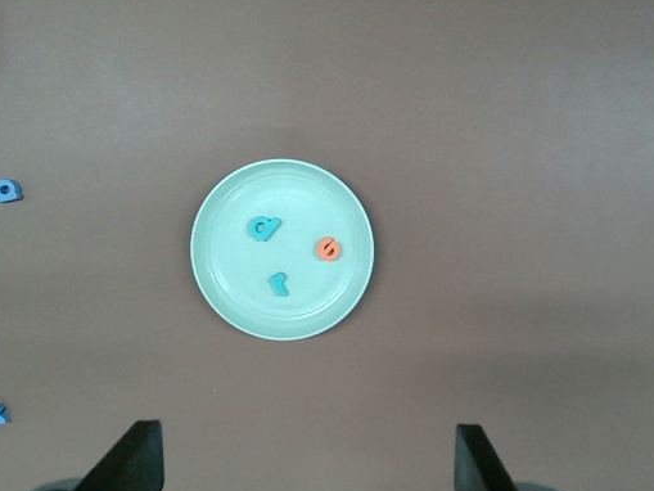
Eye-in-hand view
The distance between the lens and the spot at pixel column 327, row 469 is 59.6 centimeters.
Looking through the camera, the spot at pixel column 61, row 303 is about 58.4 centimeters away.
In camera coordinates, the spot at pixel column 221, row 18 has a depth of 53.8 centimeters.
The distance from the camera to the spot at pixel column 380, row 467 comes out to 59.3 centimeters.
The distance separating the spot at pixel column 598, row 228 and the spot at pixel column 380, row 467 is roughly 37.9 centimeters.
